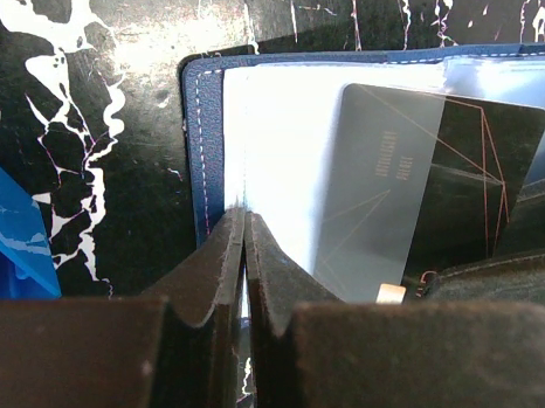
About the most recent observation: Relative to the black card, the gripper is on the left.
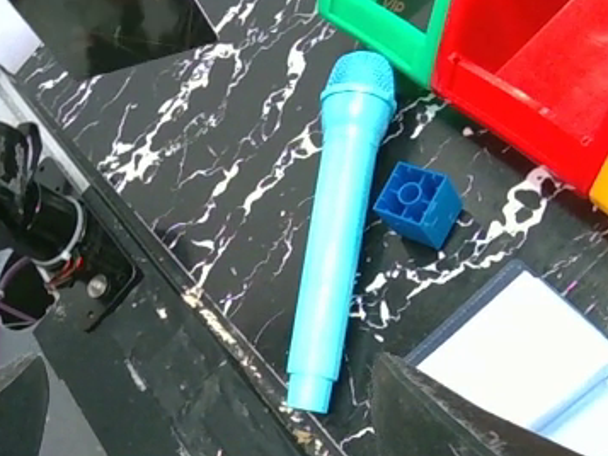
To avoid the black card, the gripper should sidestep right.
